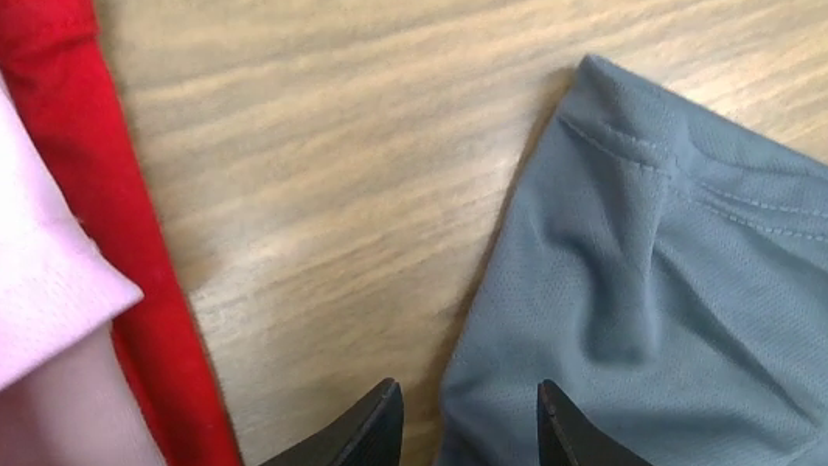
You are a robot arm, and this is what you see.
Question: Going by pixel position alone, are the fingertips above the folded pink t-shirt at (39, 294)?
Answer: no

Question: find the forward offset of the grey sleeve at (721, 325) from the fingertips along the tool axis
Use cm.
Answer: 3.7 cm

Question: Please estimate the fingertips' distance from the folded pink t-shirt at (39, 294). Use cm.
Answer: 8.8 cm

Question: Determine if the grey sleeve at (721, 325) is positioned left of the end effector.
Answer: no

